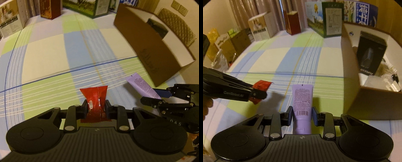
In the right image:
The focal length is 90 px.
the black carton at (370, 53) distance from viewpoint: 184 millimetres
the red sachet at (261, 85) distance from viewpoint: 205 millimetres
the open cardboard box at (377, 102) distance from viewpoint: 108 millimetres
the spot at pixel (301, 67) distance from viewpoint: 310 millimetres
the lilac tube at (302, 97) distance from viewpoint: 149 millimetres
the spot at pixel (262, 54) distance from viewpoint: 421 millimetres
